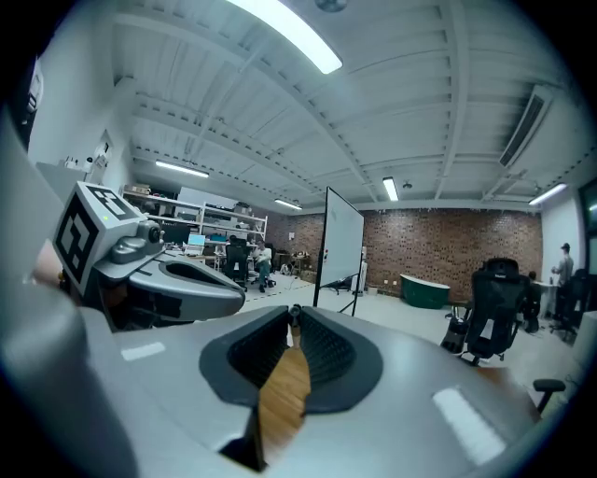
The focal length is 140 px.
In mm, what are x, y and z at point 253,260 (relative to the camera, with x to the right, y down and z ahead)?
(-1232, 621, 3775)

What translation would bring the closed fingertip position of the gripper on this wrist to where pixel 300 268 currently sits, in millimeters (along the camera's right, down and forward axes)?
(118, 1087, 5026)

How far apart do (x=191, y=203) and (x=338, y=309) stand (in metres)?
4.044

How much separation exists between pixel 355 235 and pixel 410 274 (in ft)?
9.004

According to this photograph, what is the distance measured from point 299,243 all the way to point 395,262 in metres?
3.300

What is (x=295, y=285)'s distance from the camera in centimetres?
403.1

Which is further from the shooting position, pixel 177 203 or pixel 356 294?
pixel 177 203

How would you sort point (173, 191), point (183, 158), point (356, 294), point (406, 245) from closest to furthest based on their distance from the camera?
point (356, 294) < point (183, 158) < point (406, 245) < point (173, 191)

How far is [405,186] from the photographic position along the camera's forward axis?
2381 mm

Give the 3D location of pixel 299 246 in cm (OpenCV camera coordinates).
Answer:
(7.9, 35.5, 531.8)

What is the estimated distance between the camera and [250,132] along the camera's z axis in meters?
1.942

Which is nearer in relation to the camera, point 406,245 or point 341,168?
point 341,168

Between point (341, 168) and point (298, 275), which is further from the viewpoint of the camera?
point (298, 275)

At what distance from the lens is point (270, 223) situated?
6.603 m

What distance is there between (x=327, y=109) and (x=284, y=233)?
487.7cm

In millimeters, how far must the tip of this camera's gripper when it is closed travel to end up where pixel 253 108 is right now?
2333

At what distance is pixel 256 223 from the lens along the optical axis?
473.6cm

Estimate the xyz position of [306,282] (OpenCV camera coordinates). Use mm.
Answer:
(279, 1455, 4446)

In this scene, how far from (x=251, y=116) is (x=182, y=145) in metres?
1.772

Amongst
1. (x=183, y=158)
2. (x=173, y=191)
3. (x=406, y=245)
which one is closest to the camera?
(x=183, y=158)

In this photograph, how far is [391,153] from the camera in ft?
6.721

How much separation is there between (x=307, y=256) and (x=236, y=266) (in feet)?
8.905

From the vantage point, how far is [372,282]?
12.304ft

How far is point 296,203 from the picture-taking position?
16.086ft

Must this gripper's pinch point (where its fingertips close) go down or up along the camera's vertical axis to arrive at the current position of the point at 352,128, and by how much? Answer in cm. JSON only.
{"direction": "up", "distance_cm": 166.7}

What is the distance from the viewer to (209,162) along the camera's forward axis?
2889 millimetres

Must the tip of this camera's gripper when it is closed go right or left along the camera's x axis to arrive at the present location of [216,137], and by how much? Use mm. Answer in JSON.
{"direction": "left", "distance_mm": 1388}
